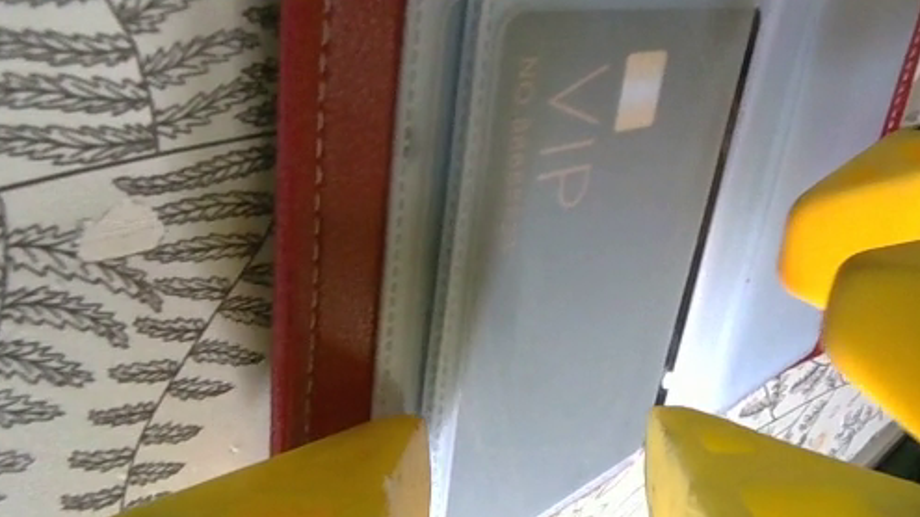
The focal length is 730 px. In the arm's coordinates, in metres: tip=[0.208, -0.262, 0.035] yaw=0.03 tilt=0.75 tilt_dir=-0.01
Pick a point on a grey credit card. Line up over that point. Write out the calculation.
Grey credit card: pixel (612, 101)
Going straight down, the gripper lands at: (475, 395)
Error right in the picture ~ 0.024 m
Error up in the picture ~ 0.038 m
Picture right, in the arm's axes = (cos(yaw), sin(yaw)) = (cos(0.03), sin(0.03)) = (1.000, 0.030)
Picture up, in the arm's axes = (-sin(yaw), cos(yaw)) = (-0.030, 1.000)
Move = error right * picture right + error up * picture up = 0.024 * (1.000, 0.030) + 0.038 * (-0.030, 1.000) = (0.023, 0.039) m
Target = tip + move = (0.208, -0.262) + (0.023, 0.039) = (0.231, -0.223) m
Distance to move = sqrt(0.023**2 + 0.039**2) = 0.045 m
Lined up before moving (within 0.02 m)? 0.045 >= 0.02, so no
